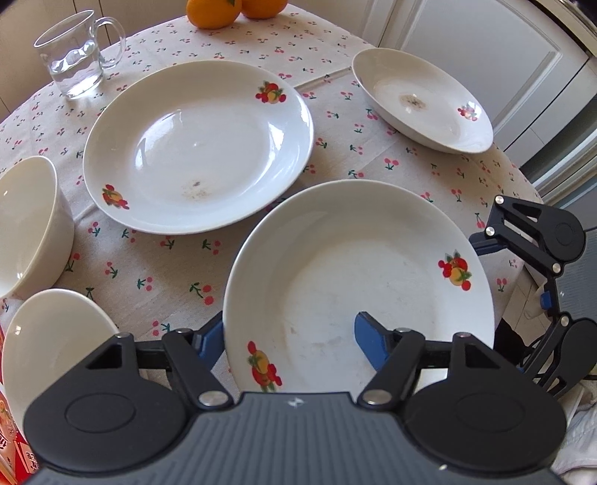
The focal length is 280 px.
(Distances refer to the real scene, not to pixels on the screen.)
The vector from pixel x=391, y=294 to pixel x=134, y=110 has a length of 0.253 metres.
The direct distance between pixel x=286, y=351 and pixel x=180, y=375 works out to 0.088 metres.
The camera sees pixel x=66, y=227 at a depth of 0.143 metres.
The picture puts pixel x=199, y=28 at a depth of 0.288 metres.
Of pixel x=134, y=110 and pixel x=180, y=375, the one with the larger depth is pixel x=134, y=110.
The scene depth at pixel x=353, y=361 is 0.149 metres.
